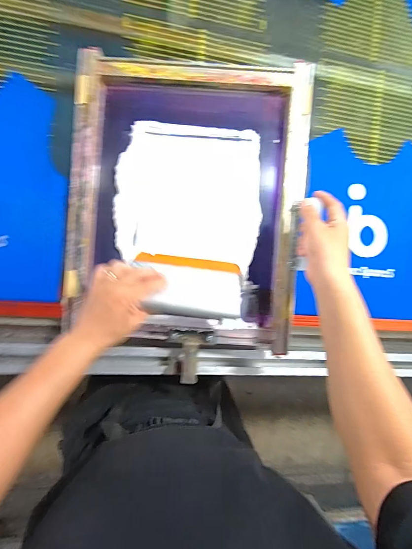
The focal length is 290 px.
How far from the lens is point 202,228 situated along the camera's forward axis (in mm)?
540

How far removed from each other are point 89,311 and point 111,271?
6.6cm

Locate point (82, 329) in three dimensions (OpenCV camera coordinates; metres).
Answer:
(-0.167, 0.075, 0.393)

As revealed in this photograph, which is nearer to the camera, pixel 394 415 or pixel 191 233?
pixel 394 415

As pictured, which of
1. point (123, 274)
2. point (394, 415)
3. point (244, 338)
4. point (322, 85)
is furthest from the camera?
point (322, 85)

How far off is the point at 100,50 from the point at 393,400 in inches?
27.19

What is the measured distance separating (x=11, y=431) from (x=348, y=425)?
38.0cm

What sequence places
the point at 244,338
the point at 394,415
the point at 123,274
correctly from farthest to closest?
1. the point at 244,338
2. the point at 123,274
3. the point at 394,415

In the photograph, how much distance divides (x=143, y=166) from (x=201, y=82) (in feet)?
0.584

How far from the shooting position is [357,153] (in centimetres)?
63.5

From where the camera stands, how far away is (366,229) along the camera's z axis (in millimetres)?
629

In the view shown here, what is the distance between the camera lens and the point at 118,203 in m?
0.519

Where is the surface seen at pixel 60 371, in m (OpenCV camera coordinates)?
(-0.180, 0.121, 0.361)

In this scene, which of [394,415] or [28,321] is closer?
[394,415]

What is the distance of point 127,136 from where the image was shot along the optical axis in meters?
0.524

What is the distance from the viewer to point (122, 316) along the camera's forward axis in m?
0.408

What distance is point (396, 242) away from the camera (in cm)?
63.8

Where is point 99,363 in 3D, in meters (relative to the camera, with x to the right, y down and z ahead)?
(-0.187, 0.156, 0.508)

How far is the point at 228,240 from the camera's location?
0.533 metres

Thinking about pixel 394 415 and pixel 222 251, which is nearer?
pixel 394 415

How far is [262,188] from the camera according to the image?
520 mm

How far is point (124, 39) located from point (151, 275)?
45.2cm

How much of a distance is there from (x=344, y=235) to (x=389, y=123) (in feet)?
1.314
